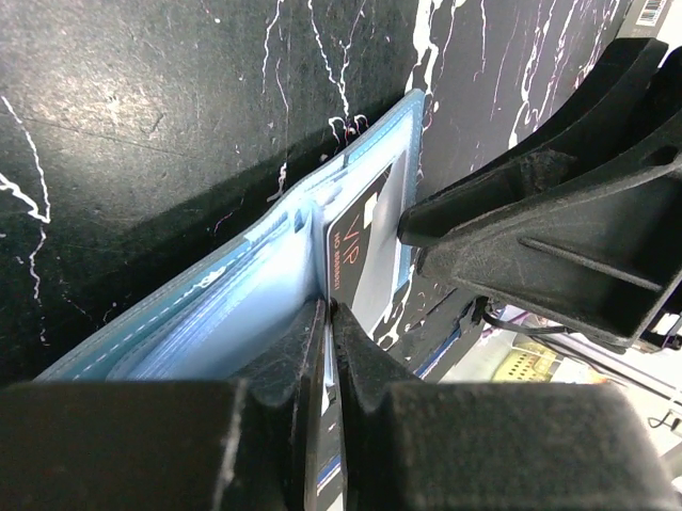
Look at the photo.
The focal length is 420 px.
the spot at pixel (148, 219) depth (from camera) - 9.5 cm
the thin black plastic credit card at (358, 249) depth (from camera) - 15.3 cm
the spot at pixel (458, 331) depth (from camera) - 38.8 cm
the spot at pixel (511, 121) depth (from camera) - 26.3 cm
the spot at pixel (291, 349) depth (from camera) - 9.8 cm
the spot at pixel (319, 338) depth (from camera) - 11.6 cm
